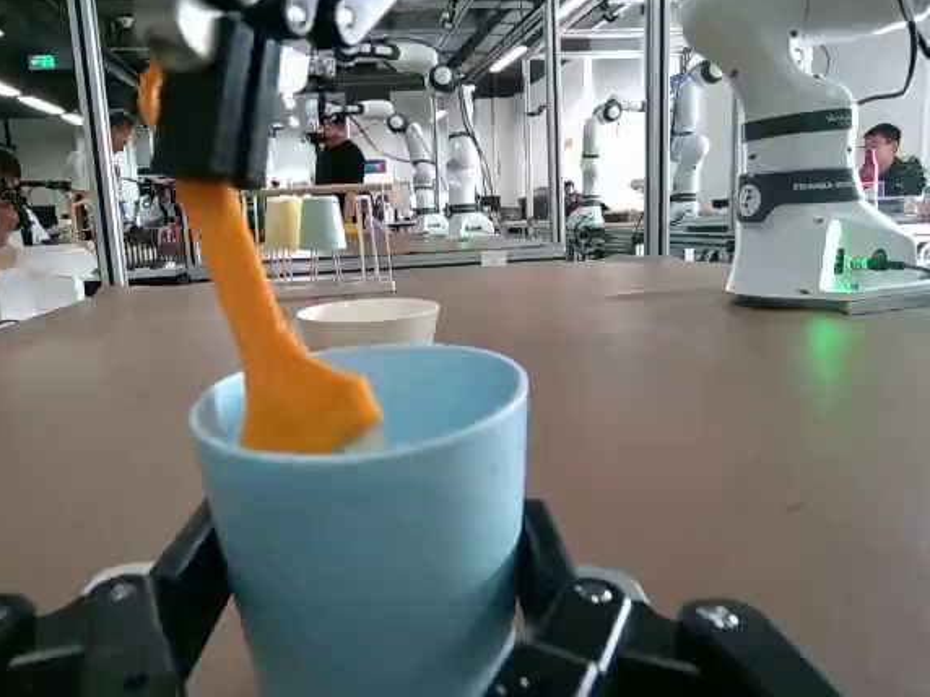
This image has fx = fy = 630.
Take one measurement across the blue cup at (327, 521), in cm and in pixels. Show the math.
Real size ≈ 5.8 cm
Endpoints: (215, 521), (521, 521)
Size in the image = 521 - 215 = 306 px
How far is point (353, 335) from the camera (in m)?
0.477
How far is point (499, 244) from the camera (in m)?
2.284
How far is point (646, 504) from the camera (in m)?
0.264
